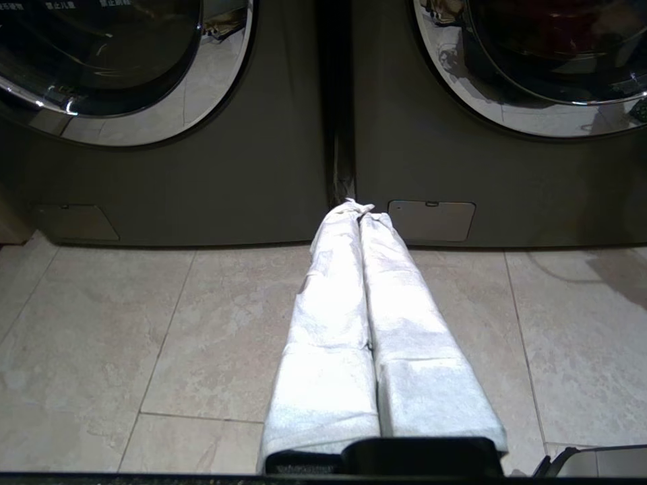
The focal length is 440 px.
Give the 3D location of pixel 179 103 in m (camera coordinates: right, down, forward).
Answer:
(-0.225, -0.217, 0.680)

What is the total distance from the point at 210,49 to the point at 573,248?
0.789 m

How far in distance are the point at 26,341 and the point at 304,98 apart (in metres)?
0.724

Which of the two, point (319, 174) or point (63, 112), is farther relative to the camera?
point (319, 174)

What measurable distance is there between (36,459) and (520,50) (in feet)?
3.238

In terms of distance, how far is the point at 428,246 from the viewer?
936 millimetres

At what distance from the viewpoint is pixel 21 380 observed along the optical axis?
2.635 ft

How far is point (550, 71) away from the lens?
644mm

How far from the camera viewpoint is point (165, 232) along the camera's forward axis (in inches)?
36.09

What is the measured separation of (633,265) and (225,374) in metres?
0.822

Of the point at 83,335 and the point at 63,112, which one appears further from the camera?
the point at 83,335

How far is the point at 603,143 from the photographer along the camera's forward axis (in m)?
0.702

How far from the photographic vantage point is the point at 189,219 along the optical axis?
34.94 inches

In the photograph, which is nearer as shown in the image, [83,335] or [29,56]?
[29,56]

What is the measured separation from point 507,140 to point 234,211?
0.513 meters

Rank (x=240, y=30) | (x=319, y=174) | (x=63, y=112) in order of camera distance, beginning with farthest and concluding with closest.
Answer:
1. (x=319, y=174)
2. (x=63, y=112)
3. (x=240, y=30)

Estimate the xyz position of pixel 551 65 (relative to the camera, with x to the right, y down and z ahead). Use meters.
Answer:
(0.330, -0.256, 0.638)

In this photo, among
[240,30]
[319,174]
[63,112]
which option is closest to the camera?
[240,30]

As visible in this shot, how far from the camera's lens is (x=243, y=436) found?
0.713m

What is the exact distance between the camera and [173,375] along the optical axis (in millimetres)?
789

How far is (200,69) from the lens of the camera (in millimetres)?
638

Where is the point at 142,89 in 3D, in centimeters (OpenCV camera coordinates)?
(-28.6, -24.2, 68.6)

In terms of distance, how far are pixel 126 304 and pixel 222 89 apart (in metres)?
0.498
